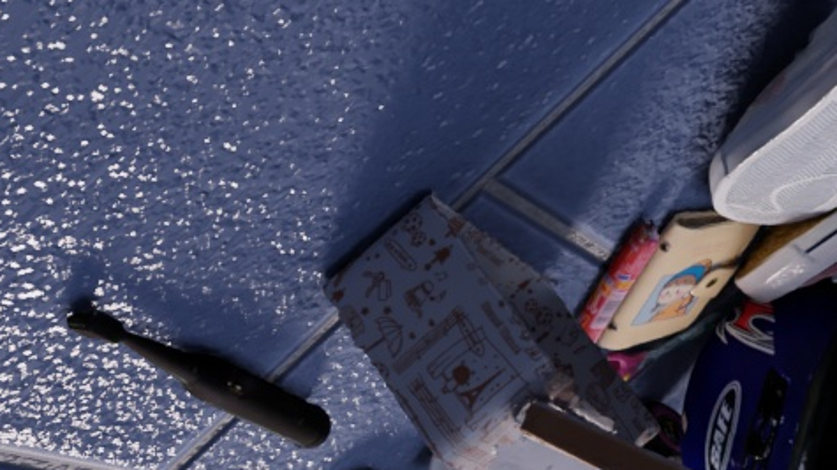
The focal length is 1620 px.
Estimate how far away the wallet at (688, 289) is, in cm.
106.0
